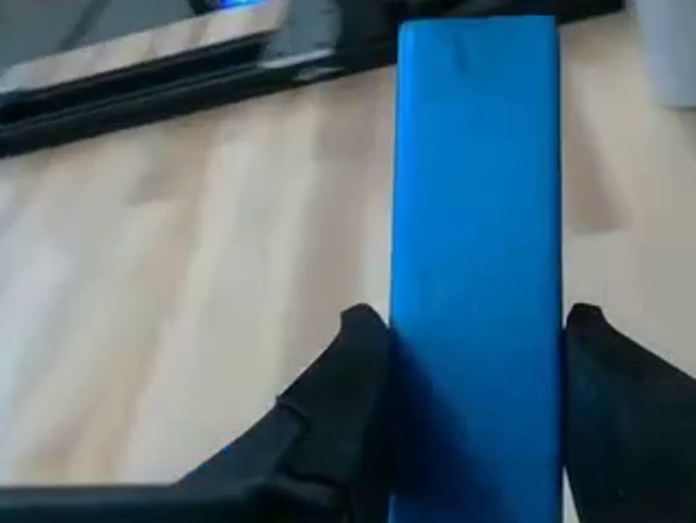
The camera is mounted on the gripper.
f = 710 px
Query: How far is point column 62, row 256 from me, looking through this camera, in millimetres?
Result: Approx. 469 millimetres
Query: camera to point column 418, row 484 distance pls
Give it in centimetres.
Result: Approx. 9.6 centimetres
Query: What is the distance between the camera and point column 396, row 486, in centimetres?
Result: Approx. 9.6 centimetres
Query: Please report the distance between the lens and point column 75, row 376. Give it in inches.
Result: Approx. 15.1 inches
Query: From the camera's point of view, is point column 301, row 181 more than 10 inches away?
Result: Yes
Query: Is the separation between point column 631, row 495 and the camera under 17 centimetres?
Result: Yes
